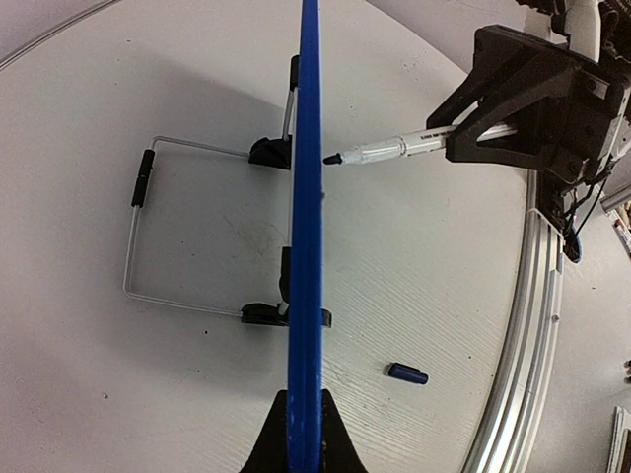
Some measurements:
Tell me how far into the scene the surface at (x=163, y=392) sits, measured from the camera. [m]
0.218
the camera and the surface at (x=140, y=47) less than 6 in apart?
No
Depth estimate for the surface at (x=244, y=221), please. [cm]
29.8
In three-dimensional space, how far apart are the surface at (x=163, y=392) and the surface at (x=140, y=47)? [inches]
15.1
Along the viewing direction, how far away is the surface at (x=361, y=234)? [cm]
33.6
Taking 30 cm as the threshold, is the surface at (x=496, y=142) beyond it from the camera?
No
